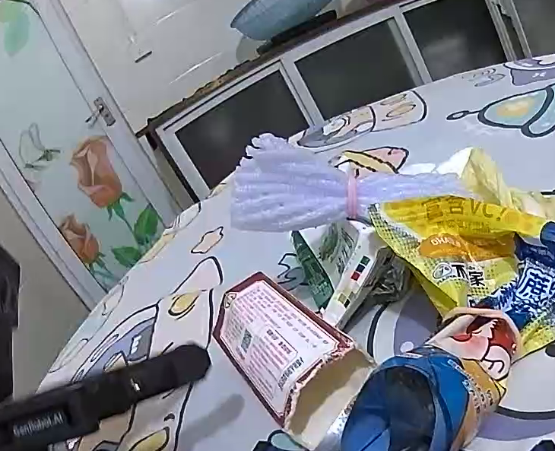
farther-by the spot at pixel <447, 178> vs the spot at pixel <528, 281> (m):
0.09
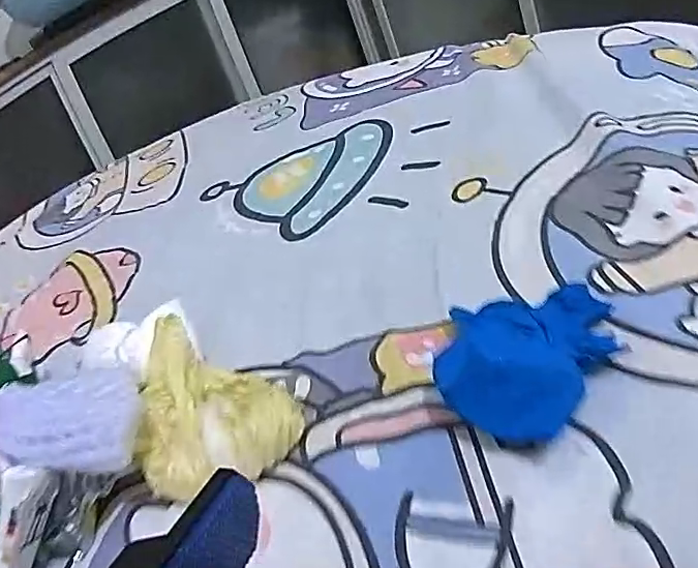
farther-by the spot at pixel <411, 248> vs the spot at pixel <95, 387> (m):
0.09
